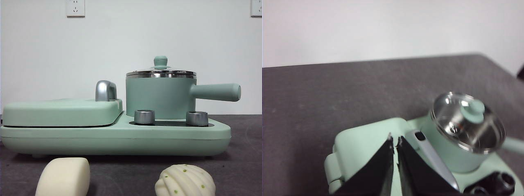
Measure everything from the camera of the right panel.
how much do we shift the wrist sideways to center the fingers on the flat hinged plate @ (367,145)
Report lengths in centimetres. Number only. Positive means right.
-5.7
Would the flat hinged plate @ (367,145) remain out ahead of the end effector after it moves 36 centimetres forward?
Nope
